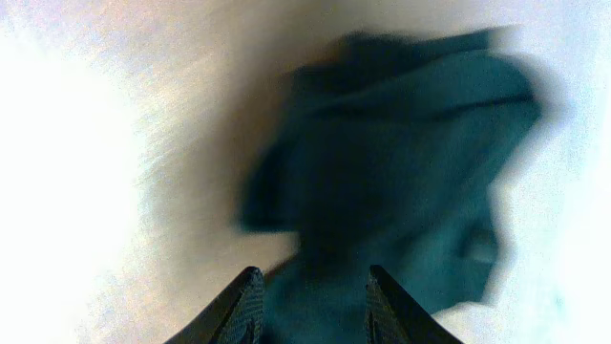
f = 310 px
Operator: which one closer to camera, pixel (2, 53) or pixel (146, 284)?
Robot: Pixel (2, 53)
Operator: which one closer to camera, pixel (73, 118) or pixel (148, 287)?
Robot: Pixel (73, 118)
Operator: which one closer to camera, pixel (84, 314) or pixel (354, 40)?
Robot: Pixel (84, 314)
Operator: distance from camera to pixel (9, 68)?
Robot: 9.7 centimetres
Operator: Next, the distance between pixel (73, 118) and pixel (2, 53).
Robot: 2.5 centimetres
Operator: need distance pixel (9, 68) to pixel (84, 314)
Robot: 9.3 centimetres
